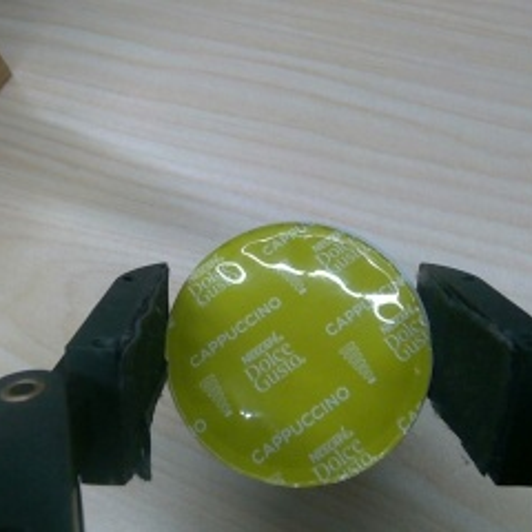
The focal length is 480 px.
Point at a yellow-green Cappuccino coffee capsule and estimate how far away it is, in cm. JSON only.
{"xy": [295, 333], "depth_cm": 8.1}
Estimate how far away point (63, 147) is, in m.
0.187
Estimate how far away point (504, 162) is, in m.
0.169
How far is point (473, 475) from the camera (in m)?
0.126
